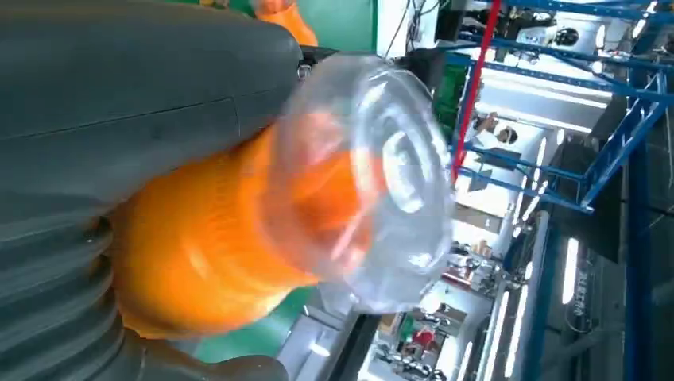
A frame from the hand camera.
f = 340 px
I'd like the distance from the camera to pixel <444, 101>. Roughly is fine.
I'd estimate 266 cm.

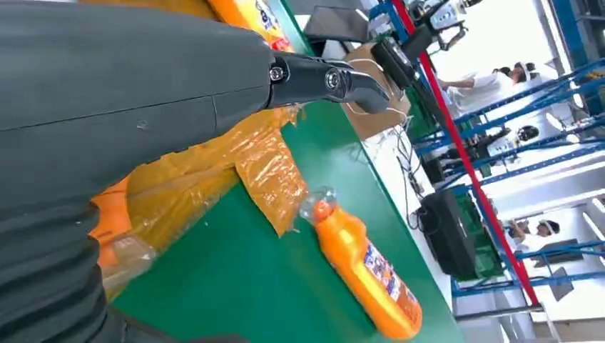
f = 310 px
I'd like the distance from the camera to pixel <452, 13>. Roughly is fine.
I'd estimate 300 cm.

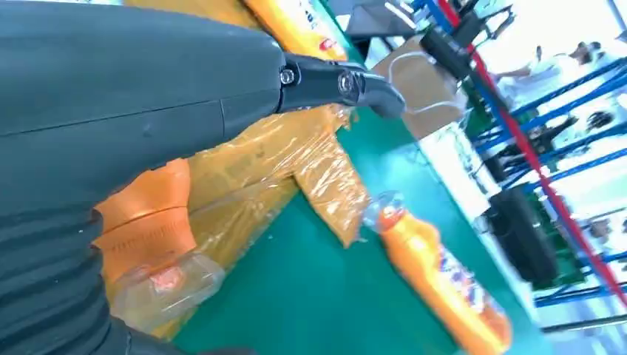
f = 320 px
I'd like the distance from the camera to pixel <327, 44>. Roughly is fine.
I'd estimate 47 cm.

